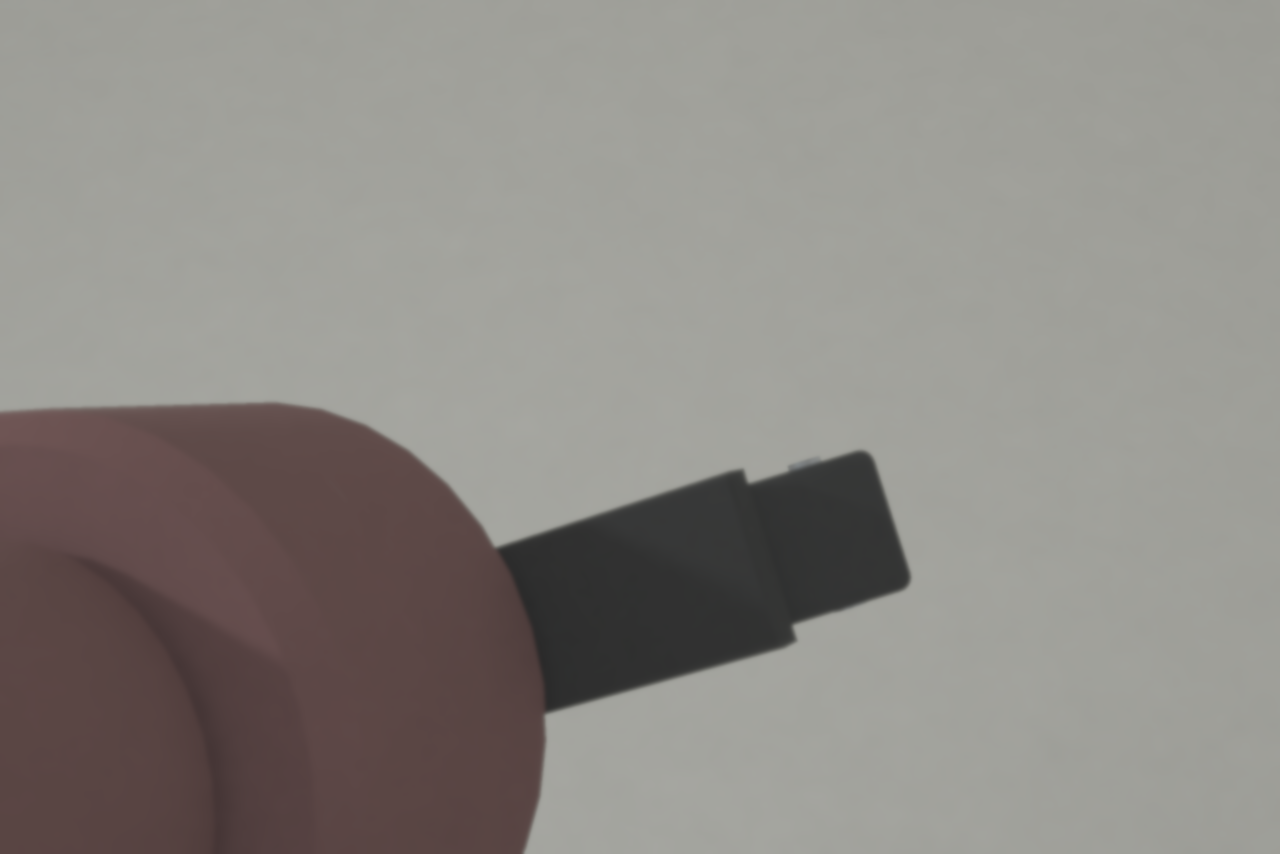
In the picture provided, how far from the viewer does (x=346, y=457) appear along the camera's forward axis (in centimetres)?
17.5

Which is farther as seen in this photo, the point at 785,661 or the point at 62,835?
the point at 785,661

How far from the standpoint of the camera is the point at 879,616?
1.418 metres

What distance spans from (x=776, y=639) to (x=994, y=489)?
139.8 cm

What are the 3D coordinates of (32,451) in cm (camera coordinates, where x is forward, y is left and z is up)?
(15.6, 5.9, -0.2)

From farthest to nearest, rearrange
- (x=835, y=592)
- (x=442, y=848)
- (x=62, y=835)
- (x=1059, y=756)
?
(x=1059, y=756), (x=835, y=592), (x=442, y=848), (x=62, y=835)

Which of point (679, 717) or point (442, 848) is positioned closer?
point (442, 848)

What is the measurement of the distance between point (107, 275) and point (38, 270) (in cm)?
8.0

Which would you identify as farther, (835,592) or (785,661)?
(785,661)

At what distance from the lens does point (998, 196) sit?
6.210 feet

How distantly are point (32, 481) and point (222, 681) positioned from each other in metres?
0.029

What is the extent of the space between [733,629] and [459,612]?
0.031m

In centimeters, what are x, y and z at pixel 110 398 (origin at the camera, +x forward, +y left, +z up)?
(162.8, 54.0, 2.9)

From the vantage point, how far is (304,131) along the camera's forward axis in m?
1.993

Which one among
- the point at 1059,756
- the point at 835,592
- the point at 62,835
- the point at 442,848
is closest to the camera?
the point at 62,835

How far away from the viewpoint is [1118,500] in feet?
4.999

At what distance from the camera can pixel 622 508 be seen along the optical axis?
0.182 meters

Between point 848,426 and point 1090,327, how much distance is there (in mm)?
316

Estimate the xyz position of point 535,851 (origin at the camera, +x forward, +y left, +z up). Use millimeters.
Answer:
(1243, 81, -330)

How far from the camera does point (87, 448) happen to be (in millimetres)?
155

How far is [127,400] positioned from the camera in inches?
64.00

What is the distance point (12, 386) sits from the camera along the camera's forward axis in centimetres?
164.1

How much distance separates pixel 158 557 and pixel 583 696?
0.180 feet
